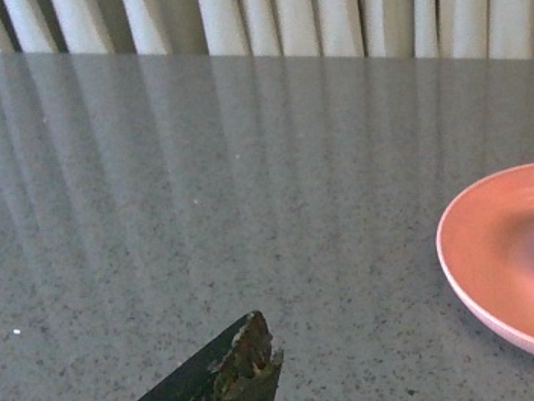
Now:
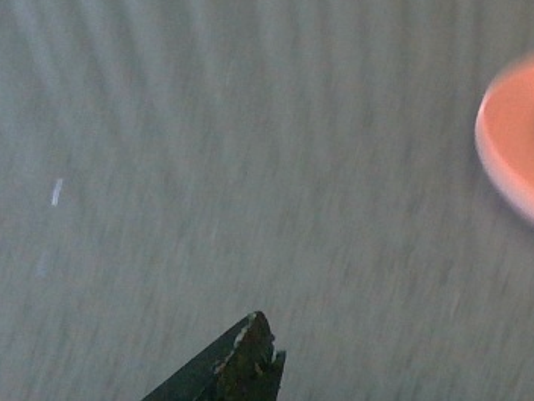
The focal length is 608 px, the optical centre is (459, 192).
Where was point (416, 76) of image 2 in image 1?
[379, 191]
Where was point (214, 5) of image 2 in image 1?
[183, 129]
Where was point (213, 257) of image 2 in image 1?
hidden
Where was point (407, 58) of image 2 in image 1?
[370, 174]
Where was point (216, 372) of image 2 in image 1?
on the gripper
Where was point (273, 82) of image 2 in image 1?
[241, 203]
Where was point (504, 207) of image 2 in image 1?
[467, 317]
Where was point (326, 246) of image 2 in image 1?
[294, 367]
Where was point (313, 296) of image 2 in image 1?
out of view
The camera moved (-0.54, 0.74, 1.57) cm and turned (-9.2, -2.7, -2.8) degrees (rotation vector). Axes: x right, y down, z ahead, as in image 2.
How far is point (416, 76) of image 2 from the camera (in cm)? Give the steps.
Match in image 1: (379, 191)
Lens distortion: small
With the camera's turn undone = (379, 191) rotated by (9.2, 2.7, 2.8) degrees = (410, 90)
Shift in y = 90 - 76 = 14 px
Pixels from centre = 90 - 192 = -102 px
Depth = (focal length * move down - pixels from centre * move ahead) / shift = (608 * 0.74 - (-102) * 1.57) / 14 = (449.92 - (-160.14)) / 14 = 610.06 / 14 = 43.6 cm
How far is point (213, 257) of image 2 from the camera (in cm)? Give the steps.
Match in image 1: hidden, so can't triangulate
Estimated depth: about 28.9 cm
